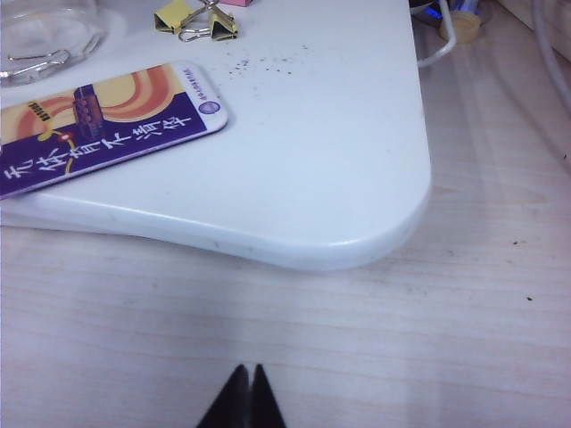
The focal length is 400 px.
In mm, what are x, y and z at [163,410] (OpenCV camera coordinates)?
(-54, 84, 173)

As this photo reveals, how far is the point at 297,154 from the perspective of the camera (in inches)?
7.24

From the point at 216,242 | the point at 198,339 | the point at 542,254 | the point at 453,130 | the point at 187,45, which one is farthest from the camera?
the point at 453,130

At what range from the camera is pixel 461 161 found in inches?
10.33

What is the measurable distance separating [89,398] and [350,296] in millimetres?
126

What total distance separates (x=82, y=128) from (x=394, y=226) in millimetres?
149

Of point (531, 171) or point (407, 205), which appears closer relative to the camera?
point (407, 205)

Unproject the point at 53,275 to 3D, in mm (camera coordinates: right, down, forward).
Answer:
(-126, 33, 218)

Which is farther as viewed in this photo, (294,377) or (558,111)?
(558,111)

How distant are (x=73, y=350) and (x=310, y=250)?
12.6cm

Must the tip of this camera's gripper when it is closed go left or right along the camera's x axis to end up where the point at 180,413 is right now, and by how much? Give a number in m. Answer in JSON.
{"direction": "left", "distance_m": 0.037}

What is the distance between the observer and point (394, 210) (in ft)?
0.527

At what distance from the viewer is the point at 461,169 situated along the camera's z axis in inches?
10.14

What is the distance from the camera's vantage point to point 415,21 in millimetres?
381

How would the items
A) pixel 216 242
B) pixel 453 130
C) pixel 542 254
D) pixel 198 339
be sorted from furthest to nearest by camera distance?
pixel 453 130, pixel 542 254, pixel 198 339, pixel 216 242

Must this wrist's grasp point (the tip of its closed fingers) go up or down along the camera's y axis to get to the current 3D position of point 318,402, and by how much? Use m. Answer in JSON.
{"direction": "down", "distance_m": 0.043}

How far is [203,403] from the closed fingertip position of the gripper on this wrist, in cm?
9.4

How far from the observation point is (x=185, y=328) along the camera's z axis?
0.644 ft

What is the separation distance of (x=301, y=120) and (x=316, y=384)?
0.402ft

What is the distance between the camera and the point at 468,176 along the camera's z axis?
254 millimetres

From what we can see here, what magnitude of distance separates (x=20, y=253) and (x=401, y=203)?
0.681ft

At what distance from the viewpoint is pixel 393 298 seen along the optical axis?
202mm

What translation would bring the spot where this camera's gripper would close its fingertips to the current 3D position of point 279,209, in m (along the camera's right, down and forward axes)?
(0.005, -0.038, 0.067)

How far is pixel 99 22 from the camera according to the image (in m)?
0.275

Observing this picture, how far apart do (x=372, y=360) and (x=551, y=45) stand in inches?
12.36

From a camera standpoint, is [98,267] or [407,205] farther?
[98,267]

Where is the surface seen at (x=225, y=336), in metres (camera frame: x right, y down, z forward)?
(-0.031, 0.059, 0.193)
